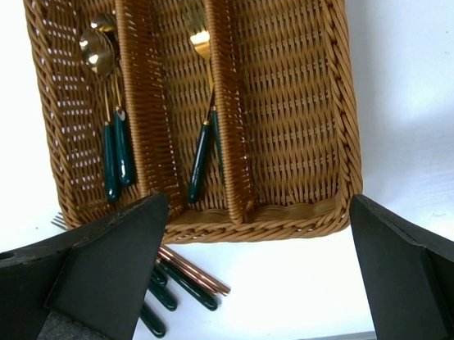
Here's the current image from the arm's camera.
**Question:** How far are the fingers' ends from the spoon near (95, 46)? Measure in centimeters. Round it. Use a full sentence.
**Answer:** The distance separating the spoon near (95, 46) from the fingertips is 28cm.

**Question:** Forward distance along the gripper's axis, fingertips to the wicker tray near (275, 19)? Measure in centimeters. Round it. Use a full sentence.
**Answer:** For the fingertips to be even with the wicker tray near (275, 19), the arm must advance 21cm.

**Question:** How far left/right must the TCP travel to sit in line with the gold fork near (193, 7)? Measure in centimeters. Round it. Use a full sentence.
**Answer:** The off-center distance of the gold fork near (193, 7) from the gripper centerline is 7cm to the left.

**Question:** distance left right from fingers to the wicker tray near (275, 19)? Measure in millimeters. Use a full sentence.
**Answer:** The left/right displacement of the wicker tray near (275, 19) relative to the tool tip is 10mm to the right.

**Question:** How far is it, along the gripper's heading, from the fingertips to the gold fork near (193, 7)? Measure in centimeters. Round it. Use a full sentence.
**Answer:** Measured along the approach axis, the fingertips are short of the gold fork near (193, 7) by 23cm.

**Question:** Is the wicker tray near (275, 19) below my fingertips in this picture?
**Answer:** No.

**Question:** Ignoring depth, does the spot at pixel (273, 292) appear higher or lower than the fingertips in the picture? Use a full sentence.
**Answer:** The spot at pixel (273, 292) is lower in the picture.

